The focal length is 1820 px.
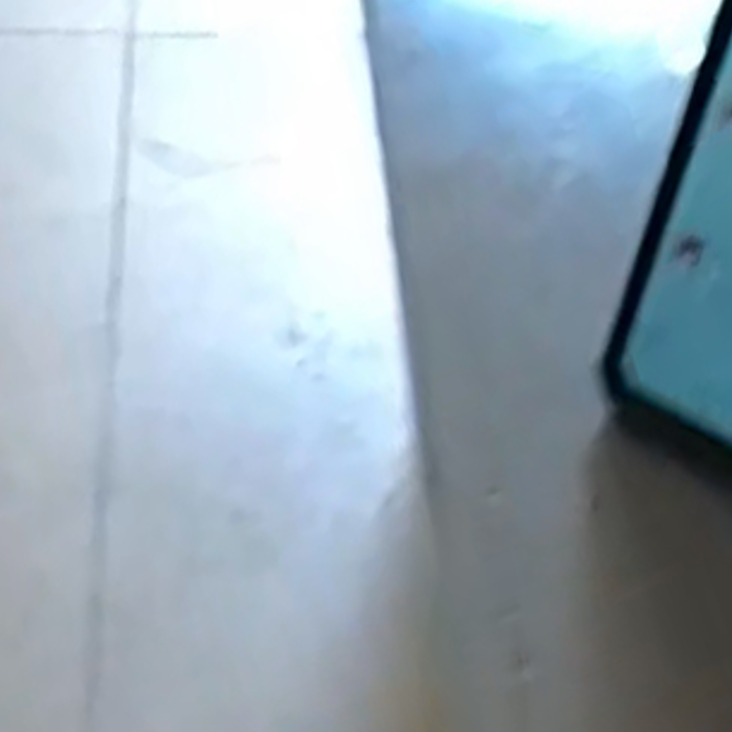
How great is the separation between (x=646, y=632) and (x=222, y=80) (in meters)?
1.106

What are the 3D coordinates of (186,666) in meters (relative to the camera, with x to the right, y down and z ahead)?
(-0.102, 0.170, 1.056)

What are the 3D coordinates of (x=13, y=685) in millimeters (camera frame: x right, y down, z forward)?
(-202, 183, 1071)

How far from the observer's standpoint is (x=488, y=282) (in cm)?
41.6

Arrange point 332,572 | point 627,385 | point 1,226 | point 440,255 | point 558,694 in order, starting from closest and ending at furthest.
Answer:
point 558,694
point 627,385
point 440,255
point 332,572
point 1,226

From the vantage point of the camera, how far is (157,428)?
1187 millimetres

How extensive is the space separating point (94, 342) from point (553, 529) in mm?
911

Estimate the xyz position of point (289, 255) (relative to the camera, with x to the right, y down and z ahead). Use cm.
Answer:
(-5.4, -7.8, 129.3)

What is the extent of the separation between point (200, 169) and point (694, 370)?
1020 mm

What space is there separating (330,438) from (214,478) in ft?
0.270

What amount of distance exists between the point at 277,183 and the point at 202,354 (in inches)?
7.31

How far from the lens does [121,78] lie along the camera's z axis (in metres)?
1.432

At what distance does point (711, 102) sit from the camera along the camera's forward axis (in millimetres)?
349

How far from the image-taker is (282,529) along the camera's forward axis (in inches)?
44.14

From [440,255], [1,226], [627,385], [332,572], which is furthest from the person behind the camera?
[1,226]

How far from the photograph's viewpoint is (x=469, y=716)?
331 mm

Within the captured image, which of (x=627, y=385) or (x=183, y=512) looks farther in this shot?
(x=183, y=512)

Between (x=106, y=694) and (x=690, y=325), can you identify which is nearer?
(x=690, y=325)

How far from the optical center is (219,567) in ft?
3.524

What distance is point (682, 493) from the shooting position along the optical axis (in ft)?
1.245

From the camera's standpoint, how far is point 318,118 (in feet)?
4.537

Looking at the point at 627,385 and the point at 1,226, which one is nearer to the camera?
the point at 627,385

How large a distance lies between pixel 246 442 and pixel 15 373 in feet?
0.579
